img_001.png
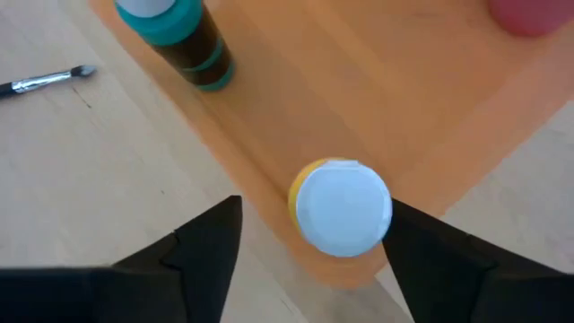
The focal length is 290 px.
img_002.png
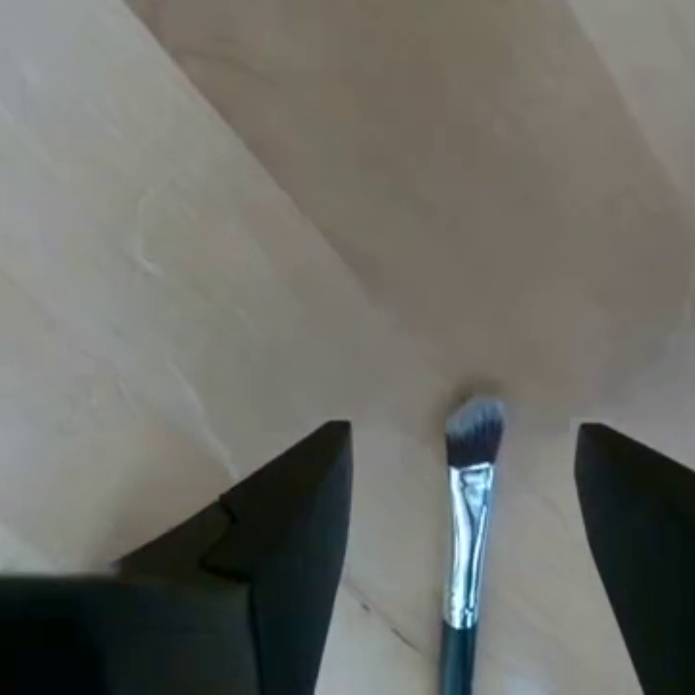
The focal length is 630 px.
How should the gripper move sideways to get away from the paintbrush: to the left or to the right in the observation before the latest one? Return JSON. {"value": "right"}
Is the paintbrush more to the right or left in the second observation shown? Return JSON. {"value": "right"}
